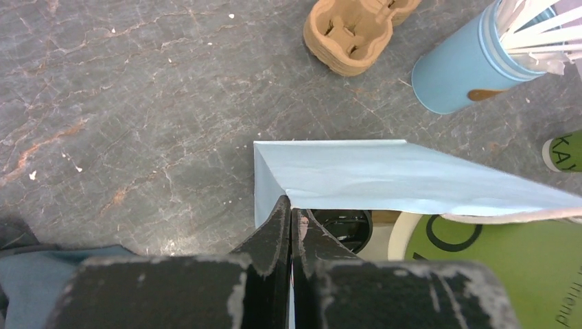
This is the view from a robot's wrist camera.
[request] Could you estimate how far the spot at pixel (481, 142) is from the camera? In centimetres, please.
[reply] around 50.0 cm
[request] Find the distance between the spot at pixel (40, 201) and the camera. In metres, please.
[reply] around 0.344 m
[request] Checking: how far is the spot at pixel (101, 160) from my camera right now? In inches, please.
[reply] around 14.3 in
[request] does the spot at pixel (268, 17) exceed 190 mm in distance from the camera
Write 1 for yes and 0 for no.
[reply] 1
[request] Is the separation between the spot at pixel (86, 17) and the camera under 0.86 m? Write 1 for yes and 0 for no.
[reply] 1
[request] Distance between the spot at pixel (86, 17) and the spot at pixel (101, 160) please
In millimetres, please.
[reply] around 191 mm
